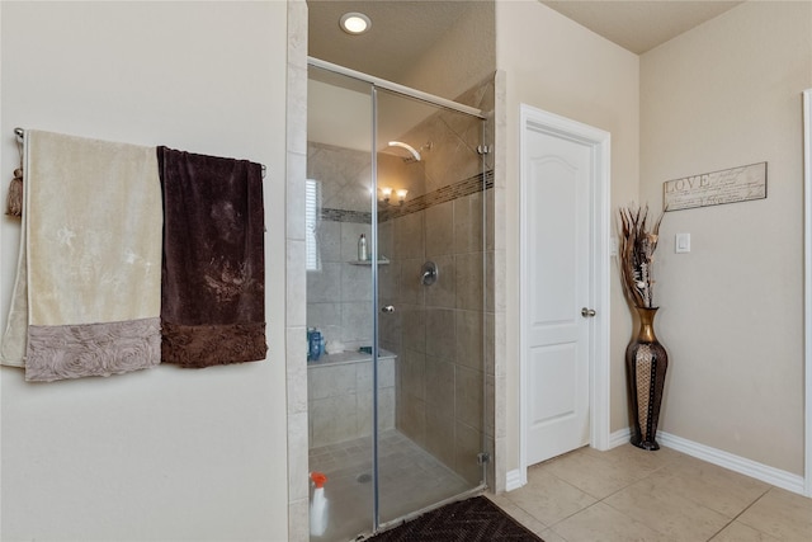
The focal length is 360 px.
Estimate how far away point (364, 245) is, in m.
1.897
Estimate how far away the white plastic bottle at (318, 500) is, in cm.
165.6
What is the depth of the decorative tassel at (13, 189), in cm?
105.2
